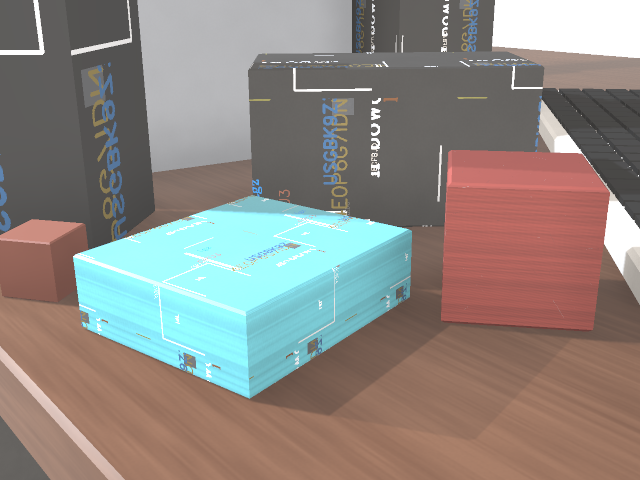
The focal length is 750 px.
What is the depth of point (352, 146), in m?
0.34
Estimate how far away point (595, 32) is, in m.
2.87
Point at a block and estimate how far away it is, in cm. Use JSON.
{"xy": [522, 239], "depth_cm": 23.8}
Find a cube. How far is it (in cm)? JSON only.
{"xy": [41, 259], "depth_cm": 26.6}
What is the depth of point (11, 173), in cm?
30.4
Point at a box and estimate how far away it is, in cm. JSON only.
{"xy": [383, 126], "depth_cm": 33.3}
